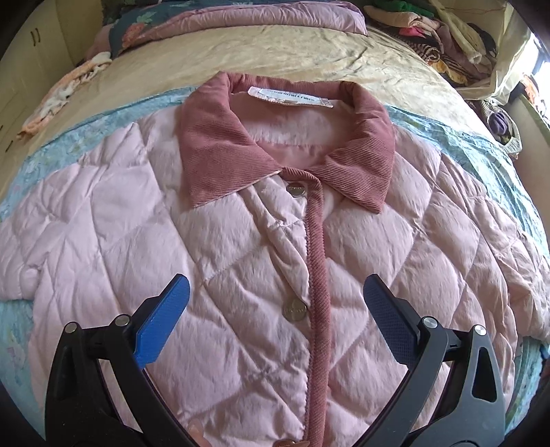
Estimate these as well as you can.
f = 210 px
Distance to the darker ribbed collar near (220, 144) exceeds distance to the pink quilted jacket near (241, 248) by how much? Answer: 30 mm.
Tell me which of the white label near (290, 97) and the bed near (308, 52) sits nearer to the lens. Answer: The white label.
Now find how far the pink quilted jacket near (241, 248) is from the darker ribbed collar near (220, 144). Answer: 94 mm.
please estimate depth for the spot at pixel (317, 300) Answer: 127 mm.
